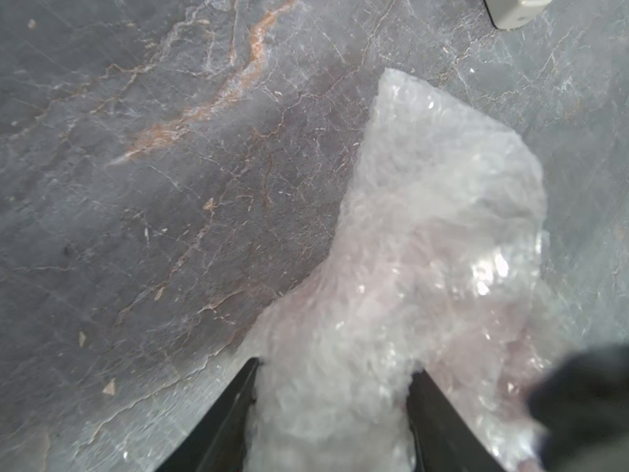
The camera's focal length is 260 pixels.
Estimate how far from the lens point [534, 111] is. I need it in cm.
23.4cm.
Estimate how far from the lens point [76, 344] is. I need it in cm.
12.2cm.
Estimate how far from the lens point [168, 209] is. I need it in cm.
13.5cm.
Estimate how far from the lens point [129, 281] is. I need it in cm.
12.9cm.
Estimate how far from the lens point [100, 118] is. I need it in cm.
12.8cm.
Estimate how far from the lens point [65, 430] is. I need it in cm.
11.9cm.
